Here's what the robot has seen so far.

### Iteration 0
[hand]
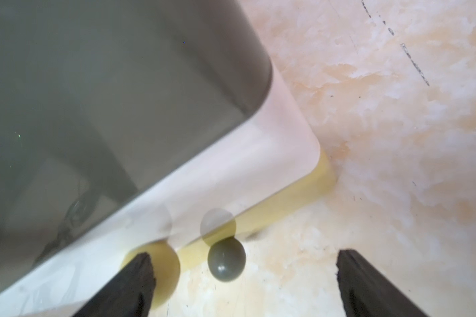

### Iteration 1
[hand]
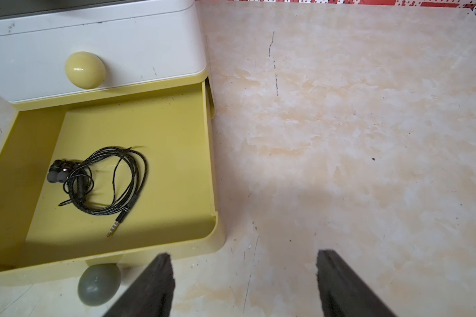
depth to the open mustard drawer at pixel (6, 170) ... 212 mm.
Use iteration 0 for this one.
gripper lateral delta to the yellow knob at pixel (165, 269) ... Left by 38 mm.
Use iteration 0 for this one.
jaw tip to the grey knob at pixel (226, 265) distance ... 72 mm.
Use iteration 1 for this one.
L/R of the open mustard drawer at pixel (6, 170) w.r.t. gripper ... Left.
